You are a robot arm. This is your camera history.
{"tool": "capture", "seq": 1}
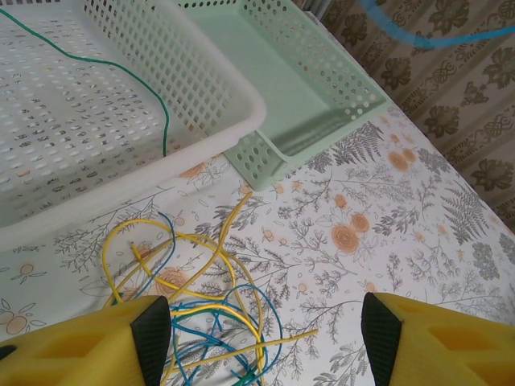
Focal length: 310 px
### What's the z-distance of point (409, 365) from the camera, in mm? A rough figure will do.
66 mm

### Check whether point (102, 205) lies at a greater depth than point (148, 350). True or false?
True

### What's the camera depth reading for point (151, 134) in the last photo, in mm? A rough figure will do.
358 mm

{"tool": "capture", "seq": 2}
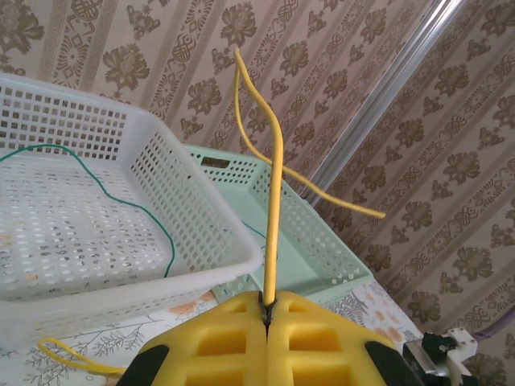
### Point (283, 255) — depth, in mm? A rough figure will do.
572 mm

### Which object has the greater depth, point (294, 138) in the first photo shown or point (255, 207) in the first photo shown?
Point (294, 138) in the first photo shown

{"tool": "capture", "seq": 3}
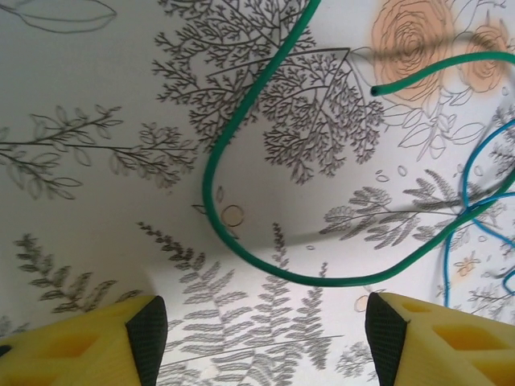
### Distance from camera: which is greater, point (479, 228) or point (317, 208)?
Point (479, 228)

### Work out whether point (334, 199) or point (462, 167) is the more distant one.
Point (462, 167)

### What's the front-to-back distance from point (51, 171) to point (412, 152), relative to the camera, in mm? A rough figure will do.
46 mm

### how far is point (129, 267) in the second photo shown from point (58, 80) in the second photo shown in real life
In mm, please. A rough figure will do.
292 mm

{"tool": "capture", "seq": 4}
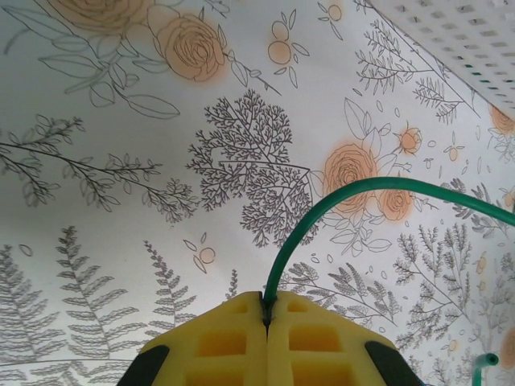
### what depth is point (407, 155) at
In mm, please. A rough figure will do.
199 mm

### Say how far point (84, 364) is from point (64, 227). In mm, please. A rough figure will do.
56 mm

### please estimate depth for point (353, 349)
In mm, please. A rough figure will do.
61 mm

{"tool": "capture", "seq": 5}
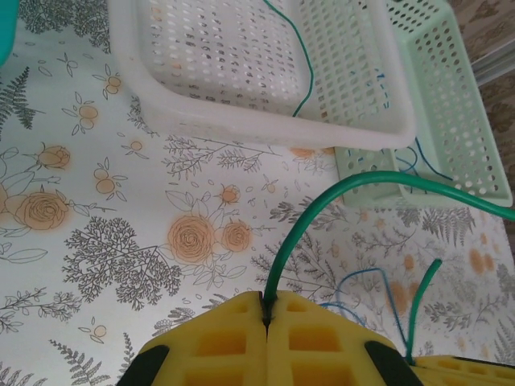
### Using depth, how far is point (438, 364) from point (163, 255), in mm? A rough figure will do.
193 mm

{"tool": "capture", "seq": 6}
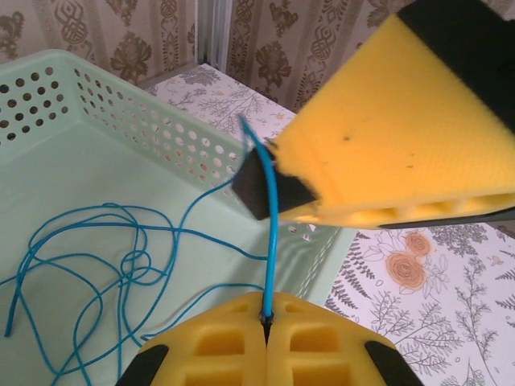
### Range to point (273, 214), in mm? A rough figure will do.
75 mm

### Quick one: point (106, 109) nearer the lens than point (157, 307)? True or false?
False

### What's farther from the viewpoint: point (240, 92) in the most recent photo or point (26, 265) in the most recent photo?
Point (240, 92) in the most recent photo

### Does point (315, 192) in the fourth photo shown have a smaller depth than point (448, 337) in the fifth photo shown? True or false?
True

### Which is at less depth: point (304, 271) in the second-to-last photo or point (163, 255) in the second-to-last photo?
Point (163, 255) in the second-to-last photo

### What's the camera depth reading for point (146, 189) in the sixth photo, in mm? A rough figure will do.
317 mm

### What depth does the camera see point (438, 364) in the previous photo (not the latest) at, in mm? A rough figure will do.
167 mm

